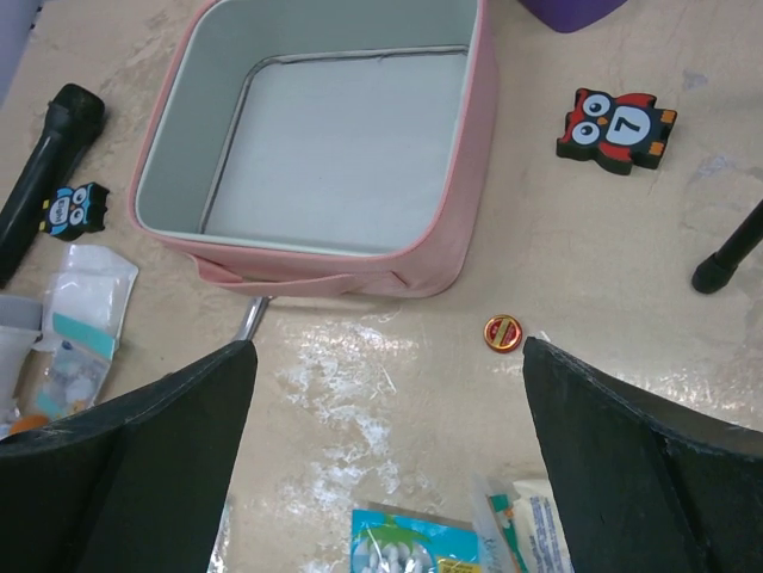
1. How far the fingers are from the small red disc? Roughly is fine. Spell it out.
one hundred eighty-eight millimetres
2. how far sideways is the red owl block from the tool tip
Roughly is fine. Spell it out.
right one hundred fifty-seven millimetres
3. With 100 millimetres more along my pointing direction, would I still be short of the red owl block? True or false?
true
